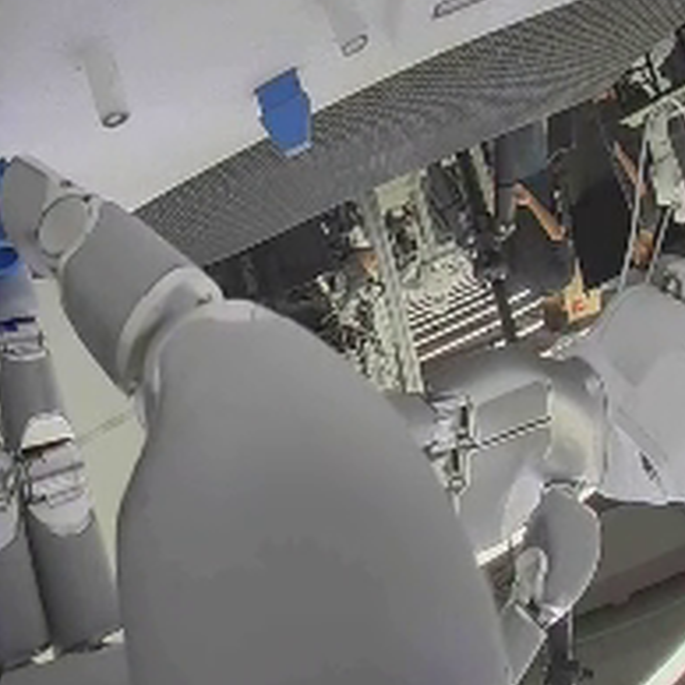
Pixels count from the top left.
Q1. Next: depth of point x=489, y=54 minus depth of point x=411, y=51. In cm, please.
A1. 6.3

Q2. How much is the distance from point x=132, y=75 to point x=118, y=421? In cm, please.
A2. 103.0

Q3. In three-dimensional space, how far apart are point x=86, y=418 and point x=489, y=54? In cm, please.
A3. 101.4

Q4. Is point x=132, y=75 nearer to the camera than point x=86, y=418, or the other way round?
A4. point x=132, y=75

